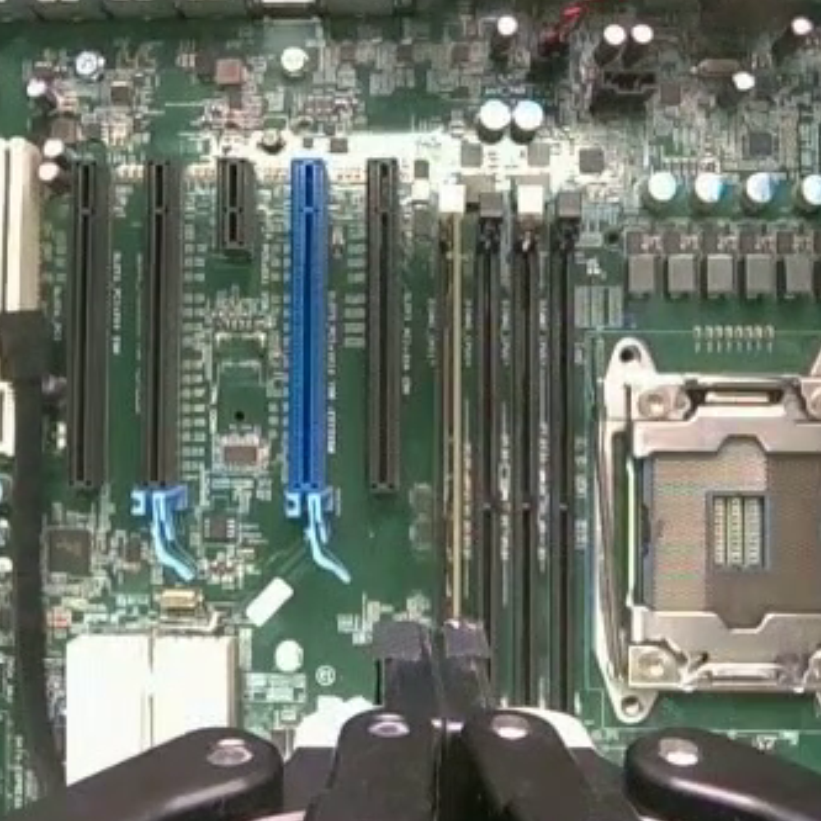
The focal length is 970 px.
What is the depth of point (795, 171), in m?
0.267
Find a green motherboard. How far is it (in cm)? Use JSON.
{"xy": [410, 122], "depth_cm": 27.2}
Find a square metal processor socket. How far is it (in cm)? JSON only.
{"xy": [743, 526], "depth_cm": 26.2}
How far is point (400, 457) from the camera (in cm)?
26.8
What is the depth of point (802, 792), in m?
0.094
